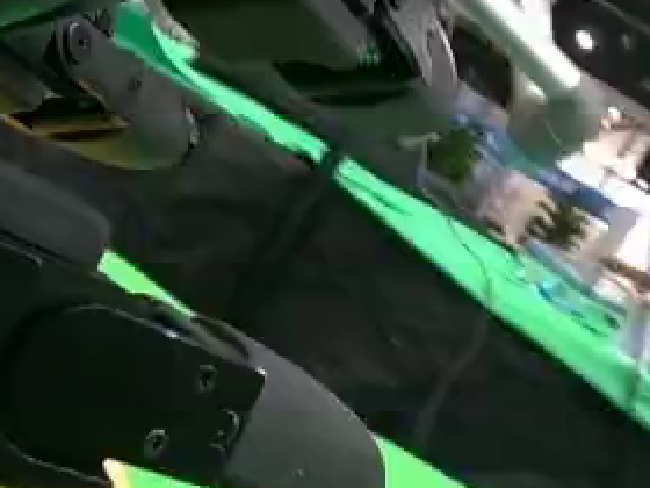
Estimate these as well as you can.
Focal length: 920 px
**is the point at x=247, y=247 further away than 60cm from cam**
yes

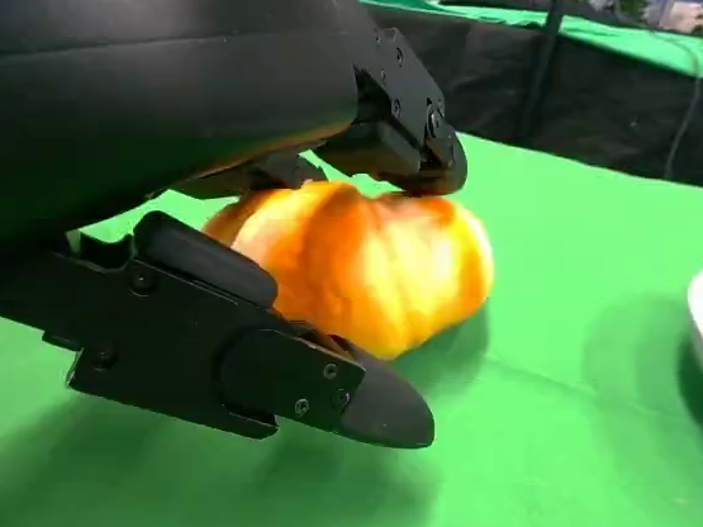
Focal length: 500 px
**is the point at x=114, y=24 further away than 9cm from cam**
no

